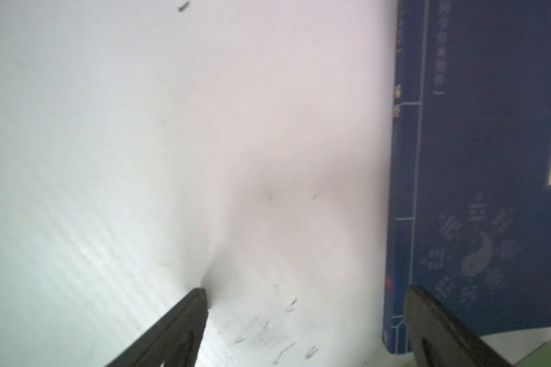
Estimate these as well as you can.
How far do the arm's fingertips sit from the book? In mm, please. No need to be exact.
115 mm
